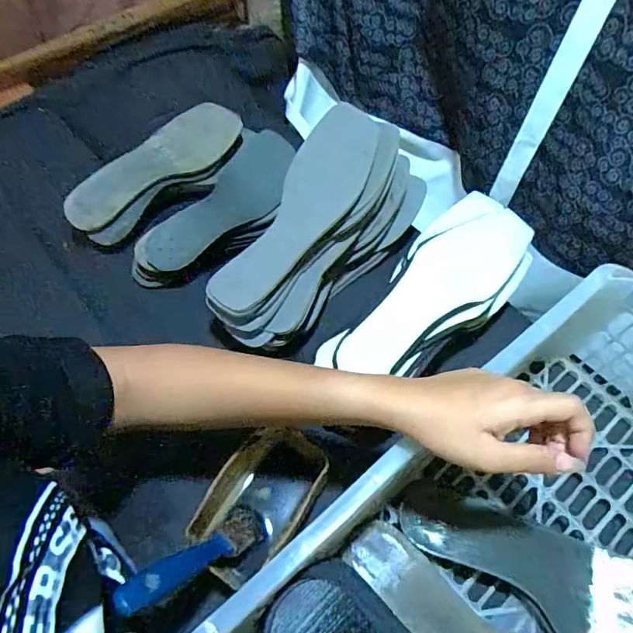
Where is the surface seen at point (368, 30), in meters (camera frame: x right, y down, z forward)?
(0.078, -0.425, 0.692)

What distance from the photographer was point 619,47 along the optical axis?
1.509 feet

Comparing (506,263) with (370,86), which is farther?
(370,86)

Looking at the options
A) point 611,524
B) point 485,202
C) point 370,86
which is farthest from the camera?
point 370,86

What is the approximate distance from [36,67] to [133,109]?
0.515 feet

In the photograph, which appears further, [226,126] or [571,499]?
[226,126]

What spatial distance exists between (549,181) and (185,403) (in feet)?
1.698

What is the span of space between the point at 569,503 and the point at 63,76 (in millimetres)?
878

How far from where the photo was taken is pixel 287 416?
1.055 ft

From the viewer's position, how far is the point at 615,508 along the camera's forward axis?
431 millimetres

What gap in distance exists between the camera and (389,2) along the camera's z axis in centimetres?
66.6

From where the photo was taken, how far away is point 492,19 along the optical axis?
534mm

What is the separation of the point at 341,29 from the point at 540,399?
2.086 feet

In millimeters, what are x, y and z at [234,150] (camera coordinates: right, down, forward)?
(-108, -220, 617)

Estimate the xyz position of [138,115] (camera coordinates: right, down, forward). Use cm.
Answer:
(-27.4, -30.9, 71.6)

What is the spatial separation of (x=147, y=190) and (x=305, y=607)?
477mm

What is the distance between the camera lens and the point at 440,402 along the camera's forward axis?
295 millimetres

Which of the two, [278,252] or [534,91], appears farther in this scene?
[534,91]

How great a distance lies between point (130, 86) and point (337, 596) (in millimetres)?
771

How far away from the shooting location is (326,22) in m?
0.684

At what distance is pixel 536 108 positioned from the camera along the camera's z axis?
552 millimetres

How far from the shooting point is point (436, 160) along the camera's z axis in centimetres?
76.7

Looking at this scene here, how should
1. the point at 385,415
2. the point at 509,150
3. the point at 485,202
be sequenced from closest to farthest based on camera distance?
the point at 385,415
the point at 485,202
the point at 509,150
